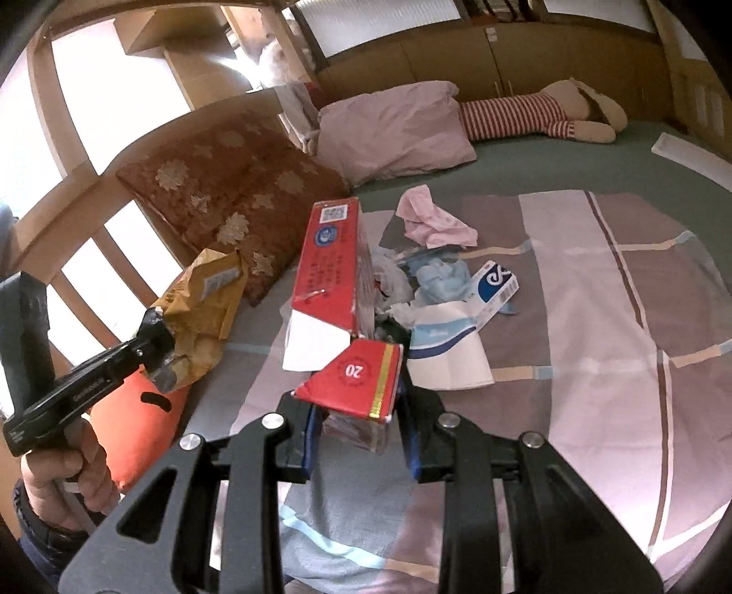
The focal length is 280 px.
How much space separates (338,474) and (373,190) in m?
0.696

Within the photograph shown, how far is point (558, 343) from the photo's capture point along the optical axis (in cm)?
25.2

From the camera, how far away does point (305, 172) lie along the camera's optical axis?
0.649m

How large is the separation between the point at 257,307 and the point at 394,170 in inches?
20.89

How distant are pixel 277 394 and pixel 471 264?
1.085 ft

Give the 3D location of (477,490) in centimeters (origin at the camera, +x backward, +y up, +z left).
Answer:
(-5.4, -4.8, -2.9)

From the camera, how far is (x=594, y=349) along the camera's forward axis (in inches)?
8.74

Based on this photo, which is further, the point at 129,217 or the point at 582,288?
the point at 129,217

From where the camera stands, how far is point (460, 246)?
43.0 cm

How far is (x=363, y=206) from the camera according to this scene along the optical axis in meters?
0.688

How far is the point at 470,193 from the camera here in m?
0.554

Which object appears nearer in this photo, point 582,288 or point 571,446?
point 571,446

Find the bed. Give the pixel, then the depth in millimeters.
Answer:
(594, 320), 244 millimeters

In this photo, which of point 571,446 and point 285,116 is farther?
point 285,116

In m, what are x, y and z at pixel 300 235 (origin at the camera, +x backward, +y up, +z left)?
(-0.603, 0.138, 0.138)

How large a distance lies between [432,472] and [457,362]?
194 millimetres

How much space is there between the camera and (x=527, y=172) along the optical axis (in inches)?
21.50

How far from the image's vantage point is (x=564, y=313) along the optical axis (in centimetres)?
27.2
